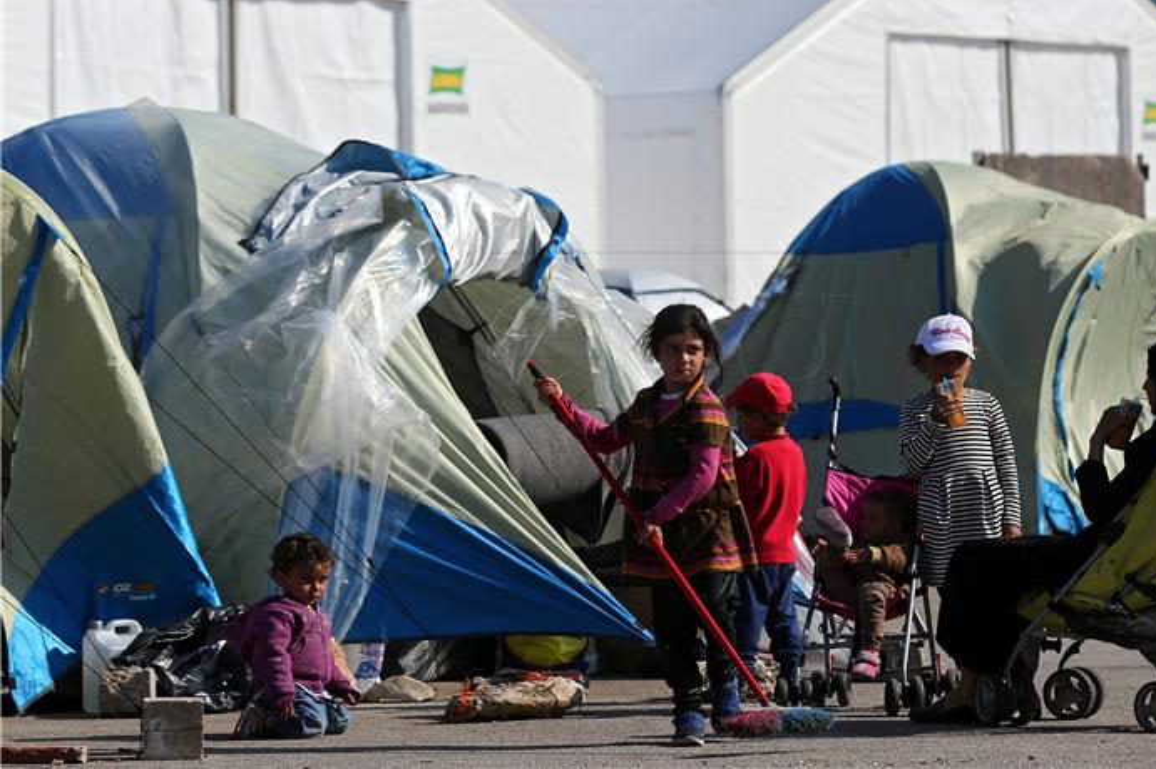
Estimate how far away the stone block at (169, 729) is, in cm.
1585.2
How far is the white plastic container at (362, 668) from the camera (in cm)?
1960.9
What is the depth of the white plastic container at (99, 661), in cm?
1870.3
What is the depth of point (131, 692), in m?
18.50
